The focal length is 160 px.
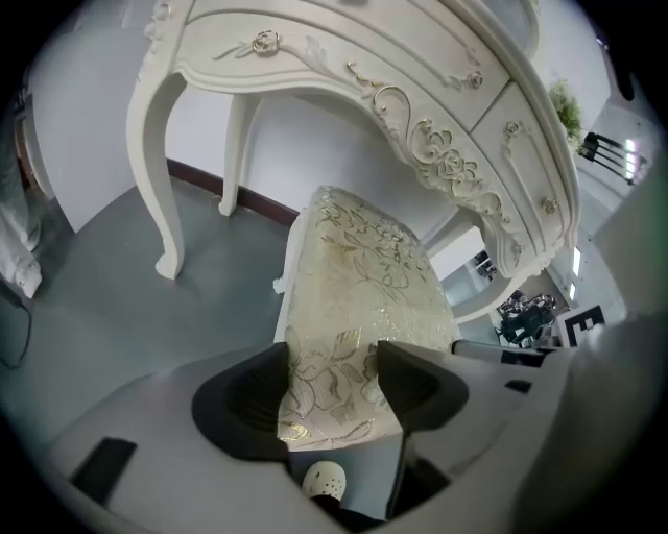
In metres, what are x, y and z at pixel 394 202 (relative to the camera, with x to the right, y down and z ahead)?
(0.283, -0.288, 0.637)

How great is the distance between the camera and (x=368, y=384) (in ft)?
0.29

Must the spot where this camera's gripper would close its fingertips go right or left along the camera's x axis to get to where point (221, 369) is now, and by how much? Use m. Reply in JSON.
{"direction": "left", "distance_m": 0.050}

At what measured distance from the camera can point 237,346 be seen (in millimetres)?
410

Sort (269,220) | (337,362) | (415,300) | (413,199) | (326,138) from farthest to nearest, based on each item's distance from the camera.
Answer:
1. (269,220)
2. (413,199)
3. (326,138)
4. (415,300)
5. (337,362)

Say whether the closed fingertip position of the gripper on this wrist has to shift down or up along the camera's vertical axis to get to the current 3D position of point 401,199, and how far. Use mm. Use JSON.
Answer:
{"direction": "up", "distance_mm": 352}

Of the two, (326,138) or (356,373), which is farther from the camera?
(326,138)

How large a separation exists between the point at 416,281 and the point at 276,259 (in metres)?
0.59

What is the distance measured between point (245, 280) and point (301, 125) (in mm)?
607

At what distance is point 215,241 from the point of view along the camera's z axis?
0.57m

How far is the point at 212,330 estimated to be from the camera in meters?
0.40

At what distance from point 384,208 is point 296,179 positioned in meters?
0.40

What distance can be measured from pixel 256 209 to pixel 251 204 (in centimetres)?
3.4

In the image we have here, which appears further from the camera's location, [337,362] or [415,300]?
[415,300]

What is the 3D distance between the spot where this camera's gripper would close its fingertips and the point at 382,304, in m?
0.04

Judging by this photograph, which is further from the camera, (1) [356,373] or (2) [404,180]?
(2) [404,180]

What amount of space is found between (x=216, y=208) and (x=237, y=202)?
4.25 inches

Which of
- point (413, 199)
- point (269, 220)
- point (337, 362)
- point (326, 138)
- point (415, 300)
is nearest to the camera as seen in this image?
point (337, 362)

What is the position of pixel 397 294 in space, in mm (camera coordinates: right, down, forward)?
(56, 22, 123)

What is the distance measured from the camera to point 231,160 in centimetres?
44.9

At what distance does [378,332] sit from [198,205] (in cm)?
92.3

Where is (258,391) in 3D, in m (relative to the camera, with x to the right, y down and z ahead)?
(-0.032, 0.055, 0.057)

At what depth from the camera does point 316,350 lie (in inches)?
3.54

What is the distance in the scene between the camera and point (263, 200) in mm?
696

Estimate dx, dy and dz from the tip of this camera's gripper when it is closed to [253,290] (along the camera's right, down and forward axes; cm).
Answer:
(-28.2, 2.7, 42.2)

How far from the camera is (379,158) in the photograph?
512 millimetres

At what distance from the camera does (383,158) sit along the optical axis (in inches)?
20.05
